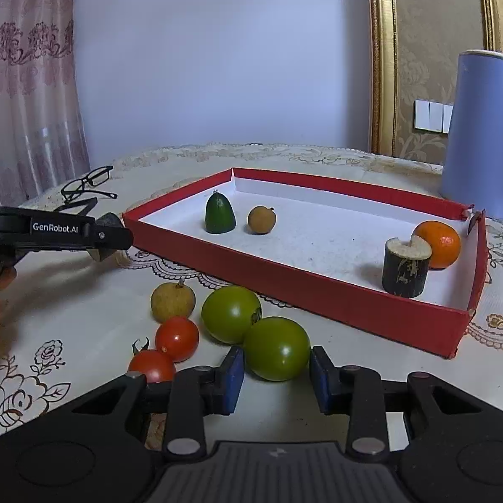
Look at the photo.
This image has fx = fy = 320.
Does the small brown fruit at (262, 217) exceed the width that fits between gripper fingers opened to 0.04 m? No
Relative to the photo, should the blue kettle be pushed down or up so it arrives at the yellow fruit at (171, 299)? Down
Where the small brown fruit at (262, 217) is the reference, is the blue kettle right or left of it in the photo? Right
The green pointed fruit at (220, 219) is where the blue kettle has to end up. Which way does it move, left or right? Left
From the camera's point of view, does the yellow fruit at (171, 299) need to move closer or farther to get to the small brown fruit at (262, 217)? Farther
To get the green tomato at (276, 346) to the small brown fruit at (262, 217), which way does it have to go in the frame: down or up? Up
Camera-relative depth: does the blue kettle move closer or farther to get to the yellow fruit at (171, 299)? Closer
Imagine someone sliding the yellow fruit at (171, 299) over to the blue kettle. Right or left, in the image? Right
